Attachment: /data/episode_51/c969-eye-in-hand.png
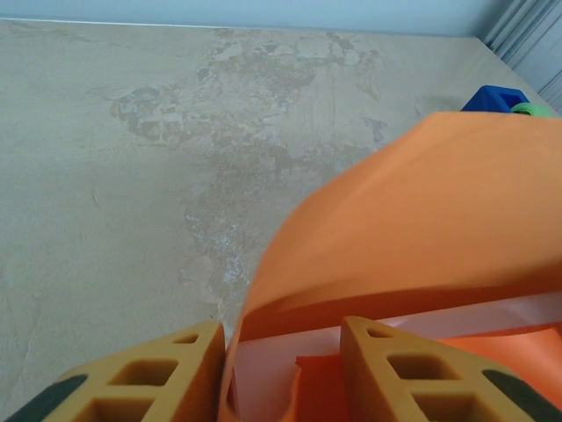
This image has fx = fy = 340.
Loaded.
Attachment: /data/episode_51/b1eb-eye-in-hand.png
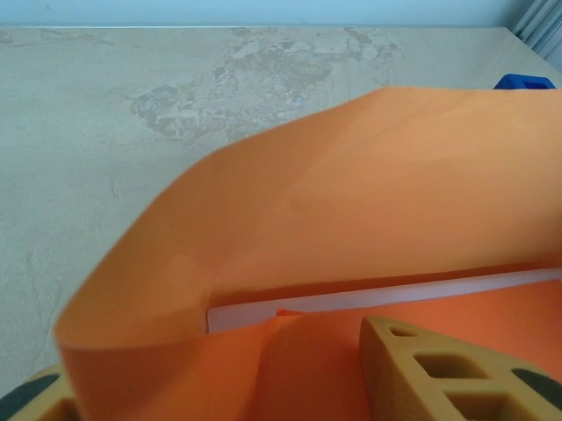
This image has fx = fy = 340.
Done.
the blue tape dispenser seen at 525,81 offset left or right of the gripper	267 mm to the right
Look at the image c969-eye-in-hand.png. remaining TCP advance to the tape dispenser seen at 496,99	326 mm
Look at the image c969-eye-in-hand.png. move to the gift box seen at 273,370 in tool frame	2 mm to the left / 5 mm down / 7 mm back
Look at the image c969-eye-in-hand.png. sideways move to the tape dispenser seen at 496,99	241 mm to the right
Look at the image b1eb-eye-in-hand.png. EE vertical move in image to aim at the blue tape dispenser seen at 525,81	up
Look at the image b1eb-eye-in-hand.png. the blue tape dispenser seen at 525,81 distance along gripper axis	327 mm
